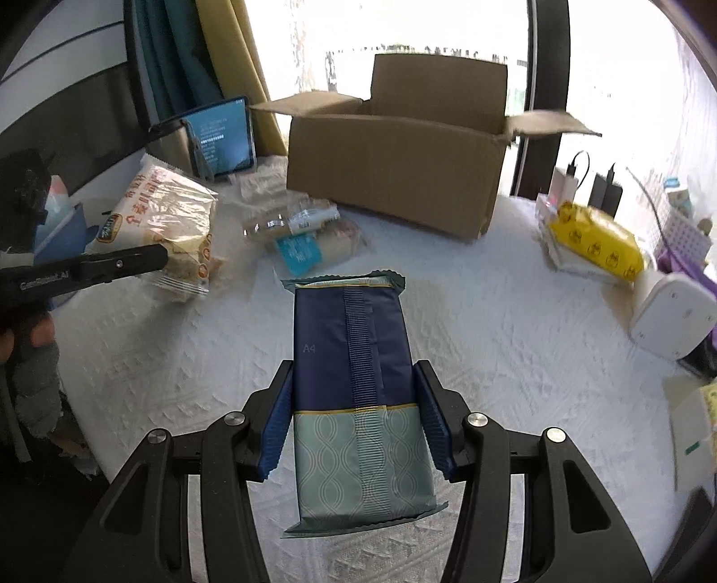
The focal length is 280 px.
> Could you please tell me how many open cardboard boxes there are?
There is one open cardboard box.
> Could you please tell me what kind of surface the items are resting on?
They are resting on a table covered with a pale, textured cloth.
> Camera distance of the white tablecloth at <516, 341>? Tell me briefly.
206 mm or so.
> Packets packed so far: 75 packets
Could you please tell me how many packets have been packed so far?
So far, 75 packets have been packed.
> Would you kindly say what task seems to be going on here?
It looks like packets are being picked up with grippers, perhaps to be packed into a box.
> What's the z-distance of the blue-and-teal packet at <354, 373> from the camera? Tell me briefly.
Close to 108 mm.
